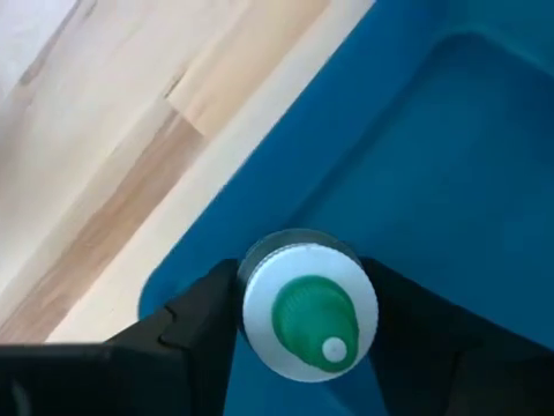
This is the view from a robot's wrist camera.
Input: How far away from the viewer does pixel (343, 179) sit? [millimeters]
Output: Roughly 176 mm.
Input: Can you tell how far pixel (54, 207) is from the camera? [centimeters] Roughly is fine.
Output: Roughly 22 cm.
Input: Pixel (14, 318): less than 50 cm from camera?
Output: Yes.
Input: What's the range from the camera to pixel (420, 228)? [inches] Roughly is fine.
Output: Roughly 7 in.
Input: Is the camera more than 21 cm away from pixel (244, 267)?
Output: No.
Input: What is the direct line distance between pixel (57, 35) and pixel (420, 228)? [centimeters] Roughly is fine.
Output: Roughly 24 cm.
